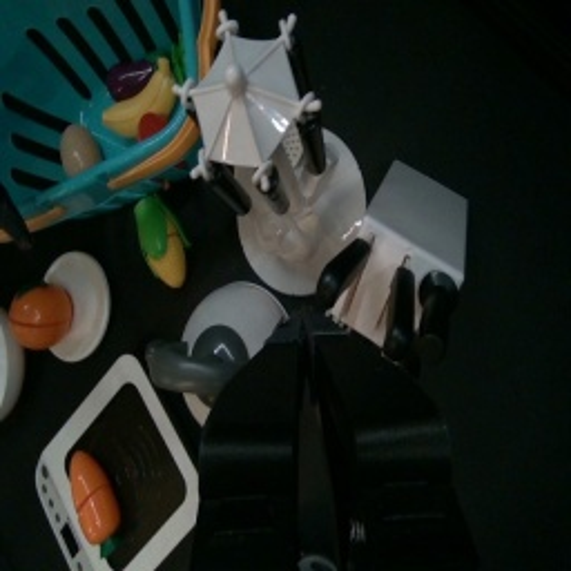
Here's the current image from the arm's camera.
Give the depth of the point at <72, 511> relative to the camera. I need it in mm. Estimated at 380 millimeters.
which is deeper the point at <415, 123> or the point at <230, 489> It's the point at <415, 123>.
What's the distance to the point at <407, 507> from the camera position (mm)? The camera is 70 millimeters from the point at <407, 507>.
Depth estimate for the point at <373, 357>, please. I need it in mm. Roughly 98 millimeters.
